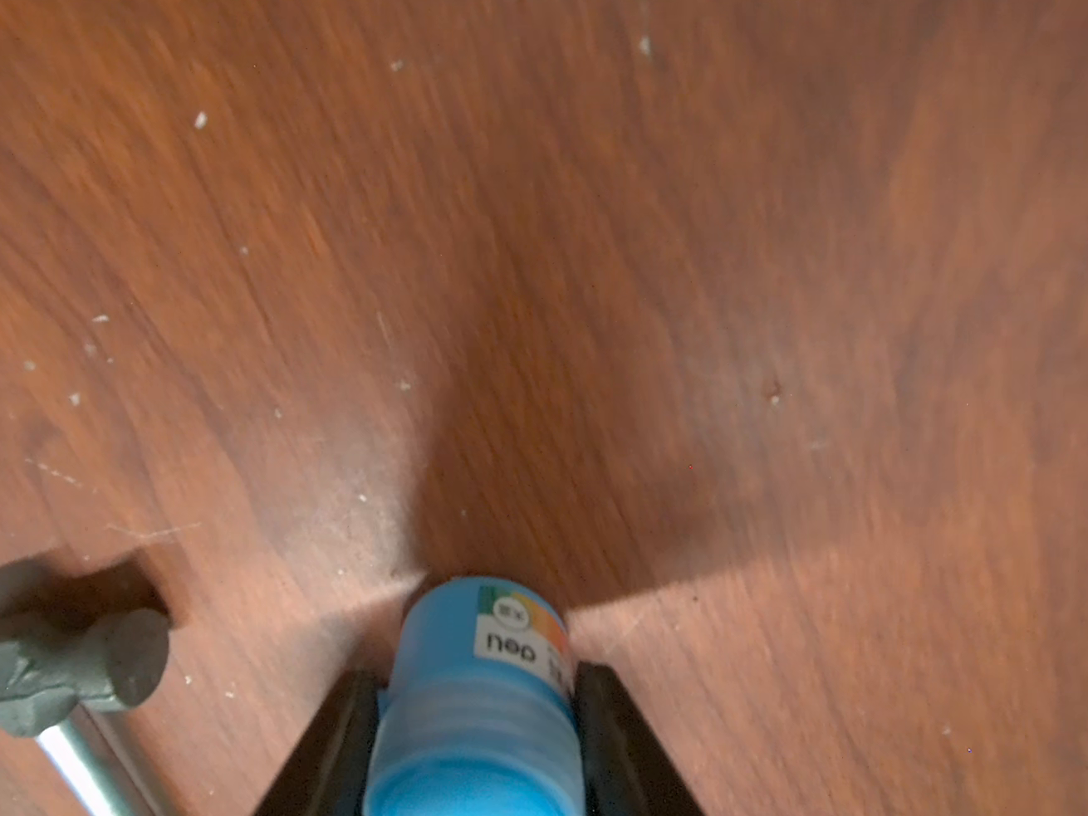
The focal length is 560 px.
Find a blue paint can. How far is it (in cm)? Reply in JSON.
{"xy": [476, 773], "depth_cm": 7.1}
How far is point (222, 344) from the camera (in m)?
0.088
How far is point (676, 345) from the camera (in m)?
0.080
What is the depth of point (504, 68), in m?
0.069
